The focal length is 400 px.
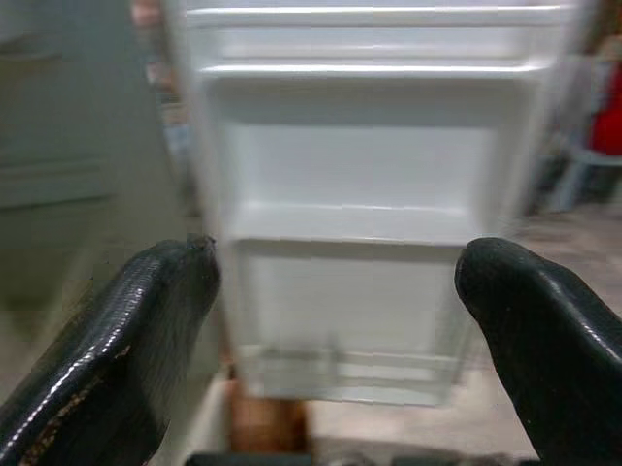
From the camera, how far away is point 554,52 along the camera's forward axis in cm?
37.7

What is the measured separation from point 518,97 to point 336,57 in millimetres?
192

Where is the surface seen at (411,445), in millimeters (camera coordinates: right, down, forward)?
(215, 464, 871)

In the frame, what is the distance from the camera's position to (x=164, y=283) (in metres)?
0.072

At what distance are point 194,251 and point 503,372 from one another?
0.077 m

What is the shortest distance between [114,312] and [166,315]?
0.034 ft

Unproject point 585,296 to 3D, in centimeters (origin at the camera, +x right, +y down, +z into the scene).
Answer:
(4.7, 1.1, 6.8)

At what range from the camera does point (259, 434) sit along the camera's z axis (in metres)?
0.765

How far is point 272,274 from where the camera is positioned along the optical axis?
0.585 m

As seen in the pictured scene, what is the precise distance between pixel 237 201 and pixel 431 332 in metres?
0.346

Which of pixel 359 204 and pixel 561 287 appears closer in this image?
pixel 561 287

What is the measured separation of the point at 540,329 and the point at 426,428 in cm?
94.7

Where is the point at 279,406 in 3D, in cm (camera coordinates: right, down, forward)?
(-7.0, 34.8, 80.2)

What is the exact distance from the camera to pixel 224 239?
55.3cm

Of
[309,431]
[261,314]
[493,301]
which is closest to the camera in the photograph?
[493,301]

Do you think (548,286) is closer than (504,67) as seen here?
Yes

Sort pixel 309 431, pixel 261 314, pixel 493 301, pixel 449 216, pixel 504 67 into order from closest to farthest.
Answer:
pixel 493 301, pixel 504 67, pixel 449 216, pixel 261 314, pixel 309 431

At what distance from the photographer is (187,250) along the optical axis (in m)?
0.083

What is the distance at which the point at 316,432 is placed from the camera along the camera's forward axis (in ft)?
2.945

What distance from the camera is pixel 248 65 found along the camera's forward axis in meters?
0.445

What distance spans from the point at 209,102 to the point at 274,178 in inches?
4.82

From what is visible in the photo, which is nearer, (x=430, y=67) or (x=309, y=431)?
(x=430, y=67)

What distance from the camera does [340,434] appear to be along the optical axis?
2.928 feet
